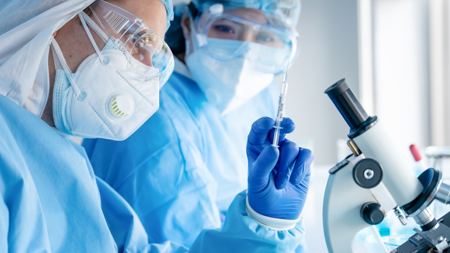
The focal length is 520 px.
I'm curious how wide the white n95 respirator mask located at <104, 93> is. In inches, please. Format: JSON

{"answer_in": 6}

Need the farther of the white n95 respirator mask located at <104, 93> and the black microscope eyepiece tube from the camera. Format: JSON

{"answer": "white n95 respirator mask"}

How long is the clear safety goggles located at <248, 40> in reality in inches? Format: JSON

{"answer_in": 7}

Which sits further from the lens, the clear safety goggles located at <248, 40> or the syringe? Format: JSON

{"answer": "clear safety goggles"}

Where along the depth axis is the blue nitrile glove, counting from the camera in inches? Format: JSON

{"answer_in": 24}

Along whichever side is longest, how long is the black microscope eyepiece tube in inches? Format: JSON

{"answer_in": 2}

